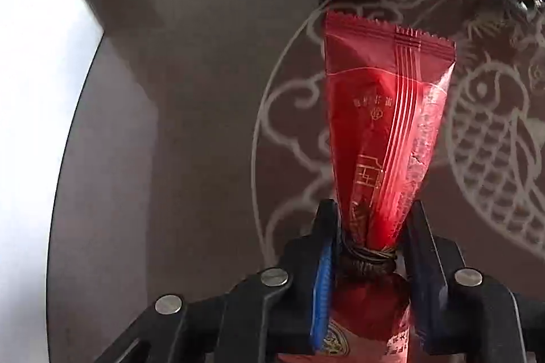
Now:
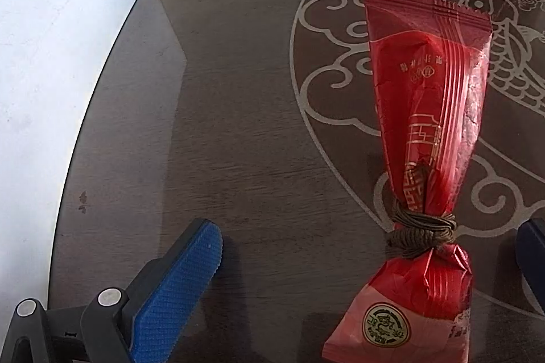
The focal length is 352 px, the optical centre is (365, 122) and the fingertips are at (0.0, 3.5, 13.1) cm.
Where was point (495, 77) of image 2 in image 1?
[494, 206]
